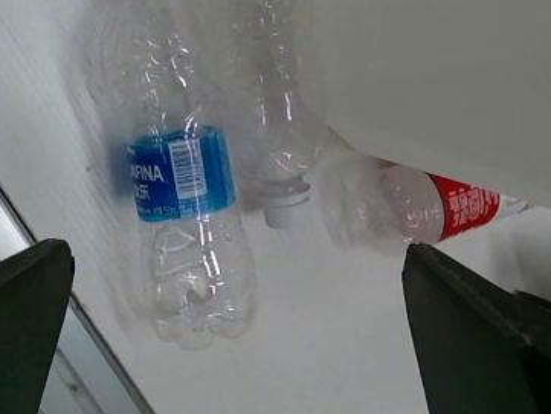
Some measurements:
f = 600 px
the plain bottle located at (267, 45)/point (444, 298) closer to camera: Point (444, 298).
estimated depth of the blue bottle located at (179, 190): 31.8 centimetres.
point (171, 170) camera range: 31.5 centimetres.
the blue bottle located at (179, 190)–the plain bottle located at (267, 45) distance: 11.0 centimetres.
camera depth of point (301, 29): 36.0 centimetres.
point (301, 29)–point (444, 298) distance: 27.3 centimetres.
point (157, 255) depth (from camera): 37.9 centimetres.
